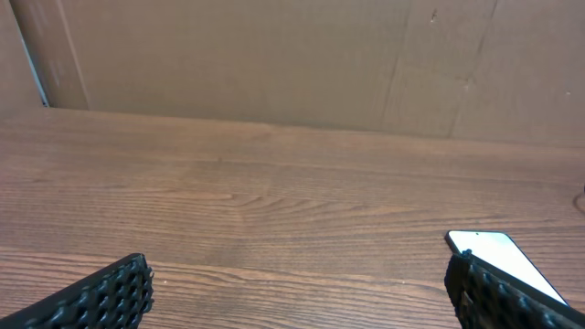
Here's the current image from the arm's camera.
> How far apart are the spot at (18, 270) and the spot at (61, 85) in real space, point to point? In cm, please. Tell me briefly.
I get 49.4cm.
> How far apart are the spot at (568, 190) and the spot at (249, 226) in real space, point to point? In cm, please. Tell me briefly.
I get 50.3cm.
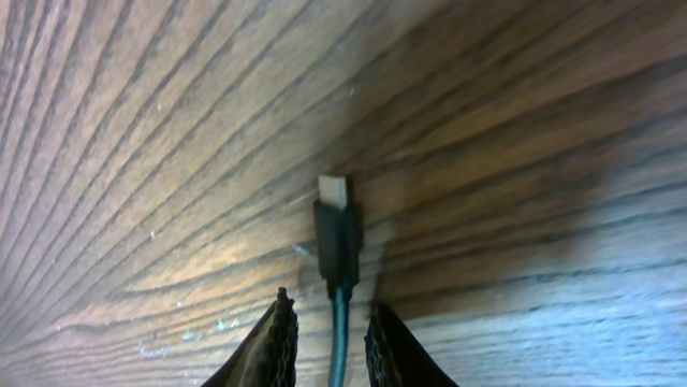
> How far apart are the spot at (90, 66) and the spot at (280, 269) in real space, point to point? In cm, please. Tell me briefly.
I get 8.2cm.
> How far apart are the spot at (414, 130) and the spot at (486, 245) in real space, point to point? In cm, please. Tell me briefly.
I get 3.1cm.
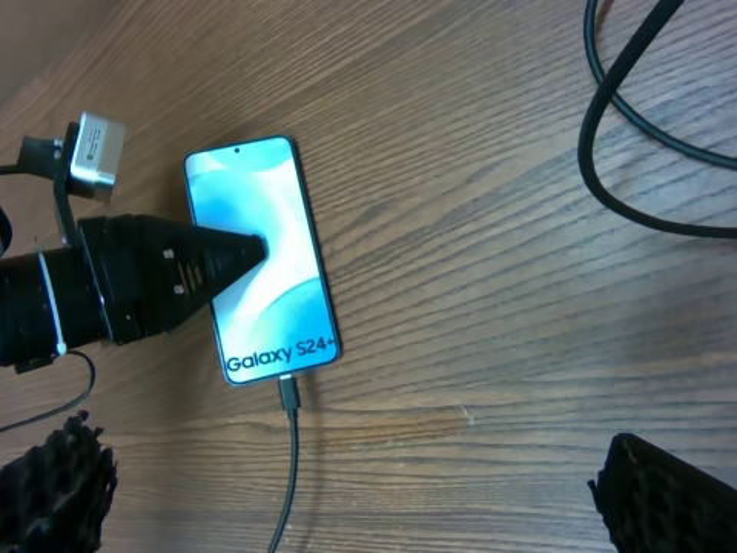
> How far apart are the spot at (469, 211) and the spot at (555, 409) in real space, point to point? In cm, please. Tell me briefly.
I get 11.8cm.
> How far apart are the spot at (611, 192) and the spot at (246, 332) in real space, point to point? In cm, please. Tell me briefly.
I get 23.7cm.
